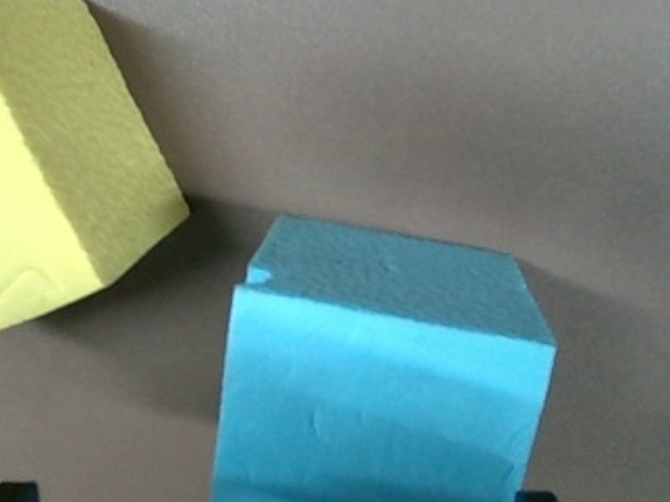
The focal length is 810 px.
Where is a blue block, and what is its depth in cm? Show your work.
Location: (388, 364)
Endpoints: (224, 385), (529, 446)
Size in pixels = √((529 − 224)² + (446 − 385)²) = 311 px
True size ≈ 5.8 cm
Depth = focal length × true size / size in pixels = 810 × 5.8 / 311 = 15.1 cm
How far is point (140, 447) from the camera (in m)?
0.225
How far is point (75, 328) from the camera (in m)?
0.218
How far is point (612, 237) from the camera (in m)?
0.197
